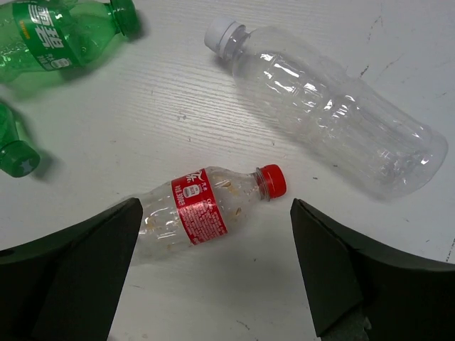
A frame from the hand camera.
Operator: Which side of the green cap at (19,159), right or left from the camera's view, can a gripper come in from sideways with no risk of bumping the white cap at (218,33)?
Robot: Left
Operator: Suppose the green cap at (19,159) leans over sideways onto the white cap at (218,33). Which side of the green cap at (19,159) should be propped, right or left, camera's view?
Robot: Right
Operator: Which side of the red-labelled bottle at (201,206) would I tap, right or left as seen in the image, to move it closer to the red cap at (272,174)?
Robot: Left
Operator: If the red cap at (272,174) were shoved straight away from the red-labelled bottle at (201,206), which way would it slide in the camera's view, left or right?
Robot: Right
